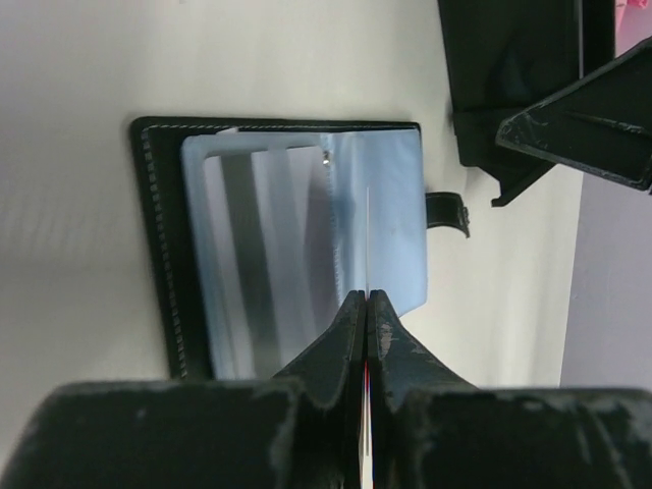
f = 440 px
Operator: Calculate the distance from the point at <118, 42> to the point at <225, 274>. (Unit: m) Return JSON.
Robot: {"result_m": 0.073}
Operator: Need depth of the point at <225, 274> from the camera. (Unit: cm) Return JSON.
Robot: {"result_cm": 14.7}
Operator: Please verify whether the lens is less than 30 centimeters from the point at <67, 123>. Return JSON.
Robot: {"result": true}
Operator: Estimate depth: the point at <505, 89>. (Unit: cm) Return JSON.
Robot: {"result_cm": 24.8}
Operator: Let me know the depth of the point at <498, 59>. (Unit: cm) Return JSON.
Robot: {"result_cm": 24.2}
